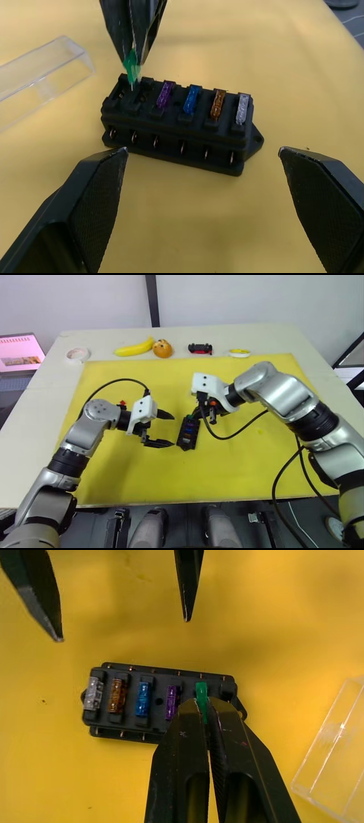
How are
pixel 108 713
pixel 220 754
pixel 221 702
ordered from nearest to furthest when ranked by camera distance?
pixel 220 754 < pixel 221 702 < pixel 108 713

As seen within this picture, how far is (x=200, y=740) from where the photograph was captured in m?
0.065

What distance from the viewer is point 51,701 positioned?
15.9 centimetres

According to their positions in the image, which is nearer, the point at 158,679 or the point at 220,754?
the point at 220,754

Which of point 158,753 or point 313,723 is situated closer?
point 158,753

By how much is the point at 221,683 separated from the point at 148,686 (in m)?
0.047

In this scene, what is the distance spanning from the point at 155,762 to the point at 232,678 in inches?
3.93

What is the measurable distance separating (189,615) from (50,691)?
114 mm

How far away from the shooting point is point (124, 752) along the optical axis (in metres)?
0.153

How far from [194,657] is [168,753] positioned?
110 mm

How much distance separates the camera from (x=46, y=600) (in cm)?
11.1

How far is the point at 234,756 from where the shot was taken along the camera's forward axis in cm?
6.1

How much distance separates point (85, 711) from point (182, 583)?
94 mm

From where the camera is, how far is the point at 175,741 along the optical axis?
6.6 centimetres

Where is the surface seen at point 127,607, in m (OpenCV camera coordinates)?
(-0.041, -0.060, 0.172)

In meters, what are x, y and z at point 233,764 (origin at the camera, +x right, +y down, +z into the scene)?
(0.014, 0.021, 0.059)

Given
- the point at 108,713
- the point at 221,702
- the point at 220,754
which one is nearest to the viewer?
the point at 220,754

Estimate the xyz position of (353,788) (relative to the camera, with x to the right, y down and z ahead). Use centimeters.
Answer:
(12.1, 7.1, 15.2)

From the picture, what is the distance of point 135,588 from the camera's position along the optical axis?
6.92 inches

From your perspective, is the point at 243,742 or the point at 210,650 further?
the point at 210,650

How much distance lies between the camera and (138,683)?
14.3cm

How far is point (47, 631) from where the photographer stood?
11.4 cm
